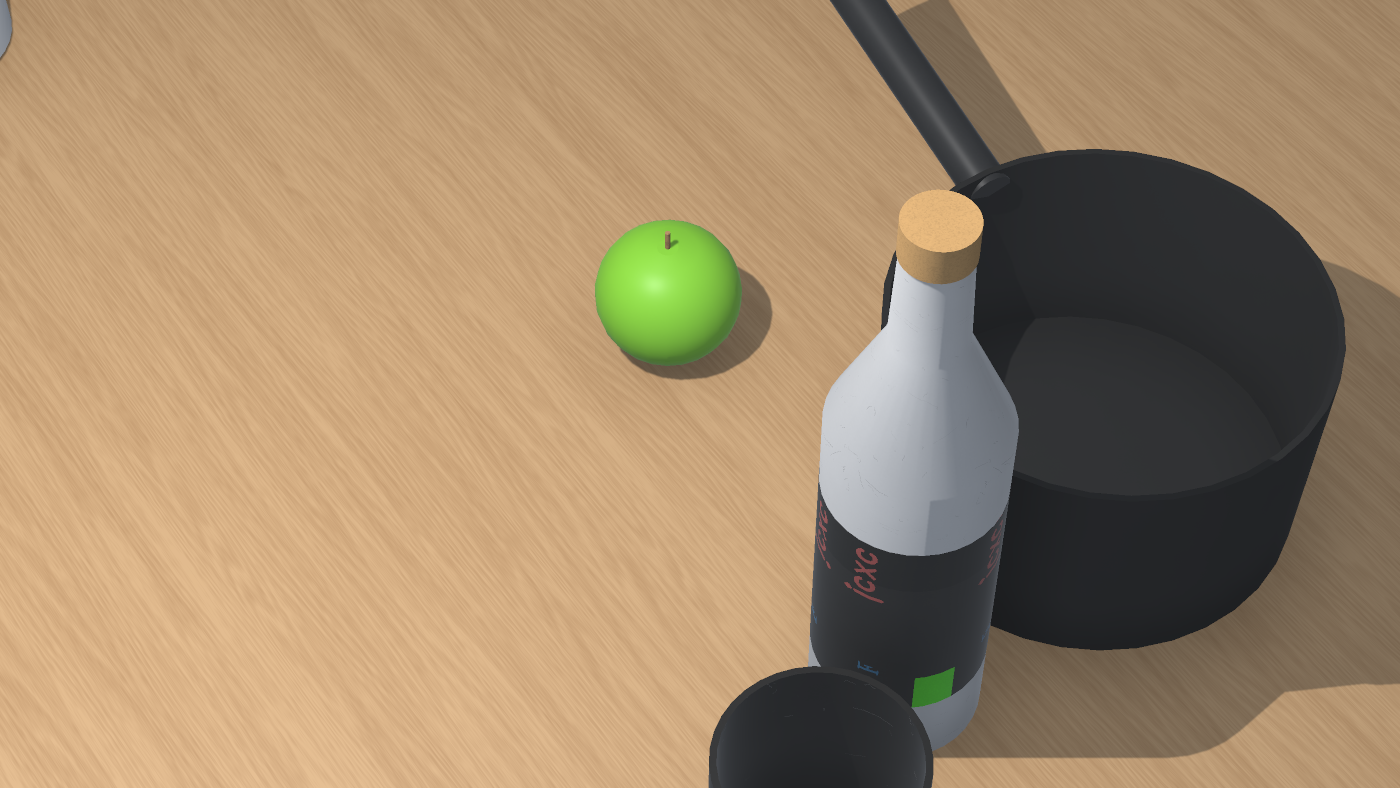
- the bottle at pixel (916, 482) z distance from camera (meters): 1.03
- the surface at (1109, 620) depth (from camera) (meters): 1.19
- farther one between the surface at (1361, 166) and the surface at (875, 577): surface at (1361, 166)
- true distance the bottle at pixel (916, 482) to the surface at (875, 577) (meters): 0.06
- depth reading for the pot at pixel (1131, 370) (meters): 1.31
